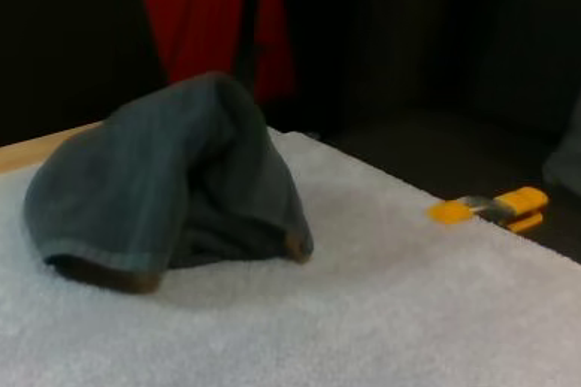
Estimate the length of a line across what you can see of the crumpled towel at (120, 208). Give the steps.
Physical span ≈ 21.0 cm
Opposite edges: (28, 237), (282, 159)
Span in pixels = sqrt((282 - 28)^2 + (237 - 159)^2) = 266 px
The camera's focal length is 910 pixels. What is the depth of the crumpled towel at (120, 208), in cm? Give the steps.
Distance from the camera = focal length * physical span / span in pixels = 910 * 21.0 / 266 = 71.8 cm
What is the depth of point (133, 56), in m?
1.403
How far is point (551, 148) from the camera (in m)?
1.410
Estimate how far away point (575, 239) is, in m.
1.216
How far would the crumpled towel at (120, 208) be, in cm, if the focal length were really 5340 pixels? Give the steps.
Distance from the camera = focal length * physical span / span in pixels = 5340 * 21.0 / 266 = 421.6 cm
